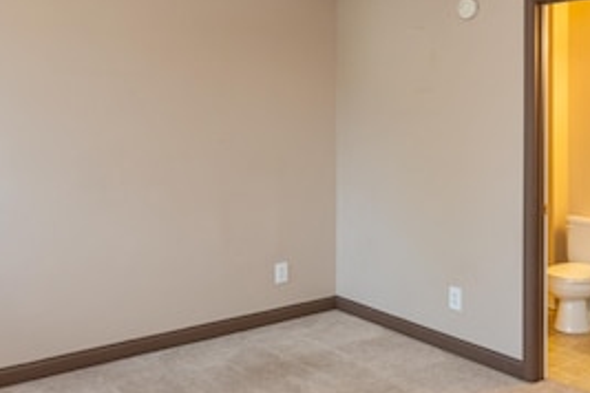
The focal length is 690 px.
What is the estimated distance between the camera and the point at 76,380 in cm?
396

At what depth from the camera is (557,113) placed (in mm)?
4779

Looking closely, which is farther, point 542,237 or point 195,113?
point 195,113

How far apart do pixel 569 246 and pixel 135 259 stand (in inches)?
114

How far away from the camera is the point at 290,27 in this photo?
4.66 meters

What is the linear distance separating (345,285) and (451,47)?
1.91 m

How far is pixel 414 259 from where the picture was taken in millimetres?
4406

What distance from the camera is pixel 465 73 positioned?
12.8 ft

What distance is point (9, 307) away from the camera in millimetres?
3889

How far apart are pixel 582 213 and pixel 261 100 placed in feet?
7.84

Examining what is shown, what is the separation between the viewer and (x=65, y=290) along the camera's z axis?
4.05 m

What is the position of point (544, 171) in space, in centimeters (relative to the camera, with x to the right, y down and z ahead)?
(135, -14, 361)

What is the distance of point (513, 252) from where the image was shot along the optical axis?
3748mm

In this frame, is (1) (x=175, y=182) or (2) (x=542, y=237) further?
(1) (x=175, y=182)

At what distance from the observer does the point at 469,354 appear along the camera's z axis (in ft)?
13.3

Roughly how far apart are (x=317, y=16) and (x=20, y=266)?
2.42 metres

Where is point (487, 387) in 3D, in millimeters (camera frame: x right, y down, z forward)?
(1014, 979, 3659)

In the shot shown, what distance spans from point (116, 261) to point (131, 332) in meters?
0.43

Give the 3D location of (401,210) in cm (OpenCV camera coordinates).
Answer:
(70, 8, 447)

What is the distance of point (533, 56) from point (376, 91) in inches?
50.8

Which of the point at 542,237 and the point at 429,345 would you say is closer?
the point at 542,237
